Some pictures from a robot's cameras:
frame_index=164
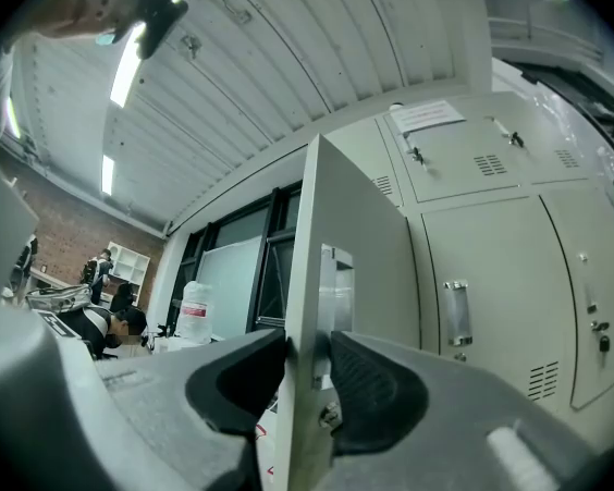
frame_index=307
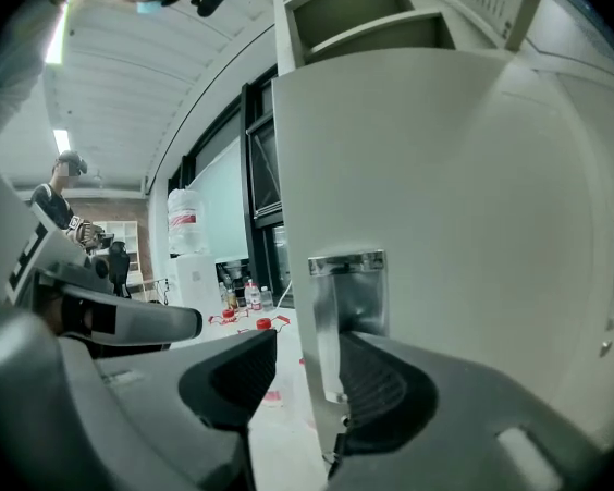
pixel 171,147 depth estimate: 196 cm.
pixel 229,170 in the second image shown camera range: 155 cm.
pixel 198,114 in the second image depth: 154 cm.
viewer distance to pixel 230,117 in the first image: 141 cm.
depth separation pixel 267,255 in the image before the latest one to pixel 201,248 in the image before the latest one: 107 cm.
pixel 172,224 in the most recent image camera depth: 95 cm.
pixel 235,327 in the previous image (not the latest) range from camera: 156 cm.
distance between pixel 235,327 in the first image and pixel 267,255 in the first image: 85 cm.
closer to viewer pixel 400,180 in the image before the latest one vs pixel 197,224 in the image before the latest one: Pixel 400,180 in the image before the latest one.
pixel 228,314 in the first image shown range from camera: 170 cm.
